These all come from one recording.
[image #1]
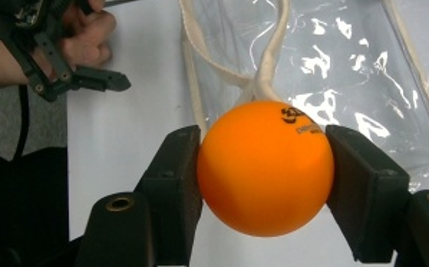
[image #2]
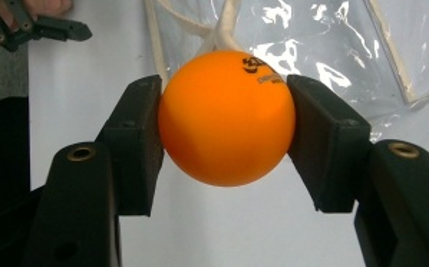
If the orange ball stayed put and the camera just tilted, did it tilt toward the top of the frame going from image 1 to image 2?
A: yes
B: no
B

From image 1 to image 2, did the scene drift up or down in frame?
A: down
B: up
B

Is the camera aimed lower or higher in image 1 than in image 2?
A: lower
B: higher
B

